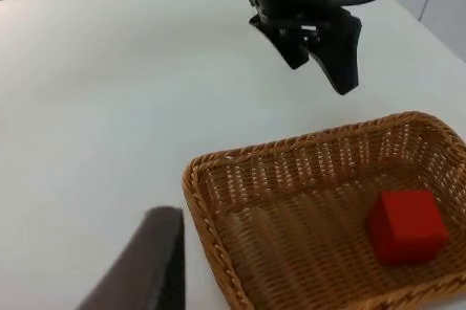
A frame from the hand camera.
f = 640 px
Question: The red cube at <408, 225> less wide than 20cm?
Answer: Yep

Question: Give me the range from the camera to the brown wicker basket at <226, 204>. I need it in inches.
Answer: 24.3in

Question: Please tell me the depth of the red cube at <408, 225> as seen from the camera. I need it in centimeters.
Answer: 56.5cm

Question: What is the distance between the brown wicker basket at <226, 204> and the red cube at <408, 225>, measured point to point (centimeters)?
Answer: 16.7cm

